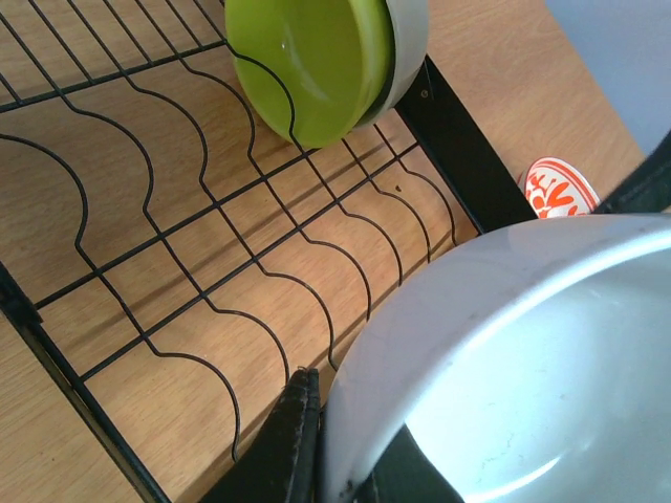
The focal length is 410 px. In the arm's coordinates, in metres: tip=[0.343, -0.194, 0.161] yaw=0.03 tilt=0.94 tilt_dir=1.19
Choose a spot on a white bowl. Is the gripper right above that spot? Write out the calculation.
White bowl: at (520, 355)
Going straight down, the gripper lands at: (201, 401)
Gap right in the image ≈ 0.054 m
Gap up in the image ≈ 0.011 m
Image right, in the arm's axes = (cos(yaw), sin(yaw)) = (cos(0.03), sin(0.03)) = (1.000, 0.030)
Image up, in the arm's axes = (-sin(yaw), cos(yaw)) = (-0.030, 1.000)
Move = gap right × image right + gap up × image up = 0.054 × (1.000, 0.030) + 0.011 × (-0.030, 1.000) = (0.054, 0.013) m
New position = tip + move = (0.343, -0.194) + (0.054, 0.013) = (0.397, -0.181) m
Distance to move = √(0.054² + 0.013²) = 0.056 m
Lined up (within 0.02 m)? 0.056 ≥ 0.02, so no
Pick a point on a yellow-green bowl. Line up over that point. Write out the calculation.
Yellow-green bowl: at (327, 47)
Going straight down, the gripper lands at: (201, 401)
Gap right in the image ≈ 0.039 m
Gap up in the image ≈ 0.211 m
Image right, in the arm's axes = (cos(yaw), sin(yaw)) = (cos(0.03), sin(0.03)) = (1.000, 0.030)
Image up, in the arm's axes = (-sin(yaw), cos(yaw)) = (-0.030, 1.000)
Move = gap right × image right + gap up × image up = 0.039 × (1.000, 0.030) + 0.211 × (-0.030, 1.000) = (0.033, 0.212) m
New position = tip + move = (0.343, -0.194) + (0.033, 0.212) = (0.376, 0.018) m
Distance to move = √(0.033² + 0.212²) = 0.215 m
Lined up before the move (within 0.02 m)? 0.215 ≥ 0.02, so no
